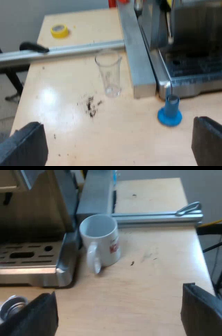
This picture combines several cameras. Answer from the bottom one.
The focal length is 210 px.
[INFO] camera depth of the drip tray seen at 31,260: 0.46 m
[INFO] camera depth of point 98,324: 0.40 m
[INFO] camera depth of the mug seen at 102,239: 0.43 m
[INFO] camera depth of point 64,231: 0.51 m
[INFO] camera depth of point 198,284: 0.44 m
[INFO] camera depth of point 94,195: 0.58 m
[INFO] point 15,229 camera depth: 0.52 m
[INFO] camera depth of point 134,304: 0.42 m
